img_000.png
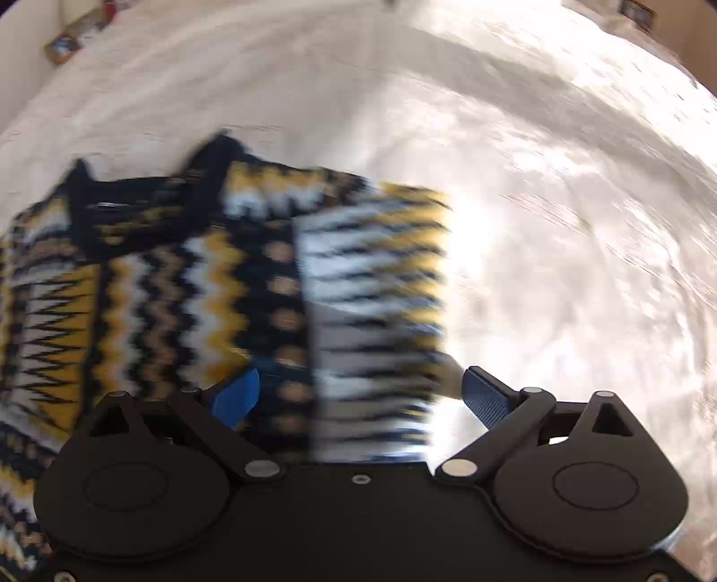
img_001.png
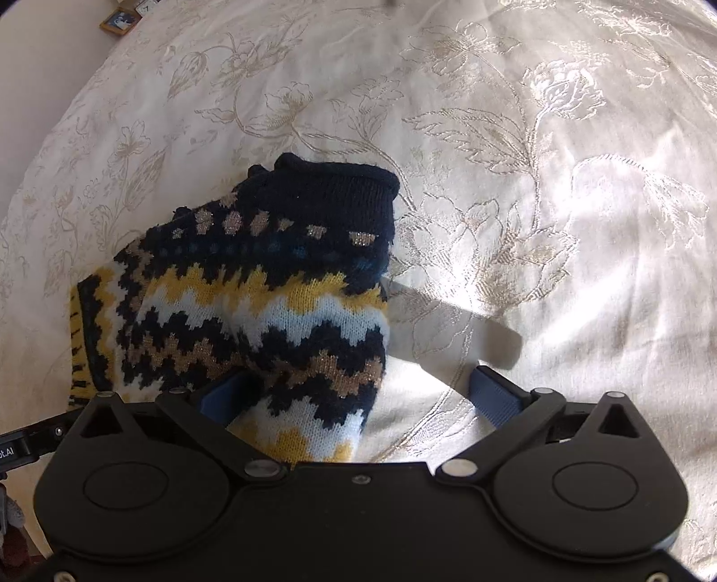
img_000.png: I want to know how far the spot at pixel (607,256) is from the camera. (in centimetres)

16.2cm, roughly.

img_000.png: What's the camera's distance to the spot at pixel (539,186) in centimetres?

Somewhere near 17.4cm.

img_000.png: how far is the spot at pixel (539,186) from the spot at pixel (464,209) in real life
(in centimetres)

I get 5.8cm.

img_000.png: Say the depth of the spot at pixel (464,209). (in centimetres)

Its depth is about 16.5cm.

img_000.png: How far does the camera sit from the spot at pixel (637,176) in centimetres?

18.1cm or so.

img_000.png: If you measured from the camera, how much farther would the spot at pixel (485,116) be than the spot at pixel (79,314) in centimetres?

5.2cm.

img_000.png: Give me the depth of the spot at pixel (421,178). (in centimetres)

Close to 16.7cm.

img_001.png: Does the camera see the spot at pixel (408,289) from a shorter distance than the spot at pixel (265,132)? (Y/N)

Y

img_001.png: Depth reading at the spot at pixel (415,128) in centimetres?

About 15.1cm from the camera.

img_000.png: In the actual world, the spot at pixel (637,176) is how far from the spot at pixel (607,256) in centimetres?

About 9.5cm.

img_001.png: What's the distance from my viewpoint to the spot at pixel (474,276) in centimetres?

Depth: 13.5cm.

